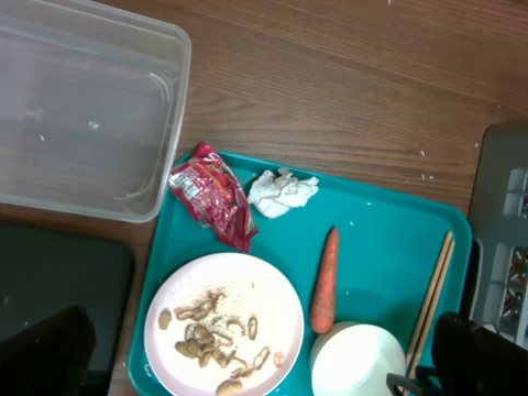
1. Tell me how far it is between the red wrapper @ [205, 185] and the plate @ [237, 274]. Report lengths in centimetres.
Looks like 11.3 centimetres.
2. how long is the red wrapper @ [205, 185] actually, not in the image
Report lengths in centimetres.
It comes to about 11.9 centimetres.
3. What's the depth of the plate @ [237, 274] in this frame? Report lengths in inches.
It's roughly 16.9 inches from the lens.
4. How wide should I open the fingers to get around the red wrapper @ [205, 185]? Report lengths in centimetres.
6.4 centimetres wide.
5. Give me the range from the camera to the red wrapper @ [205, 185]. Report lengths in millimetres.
Roughly 407 millimetres from the viewpoint.
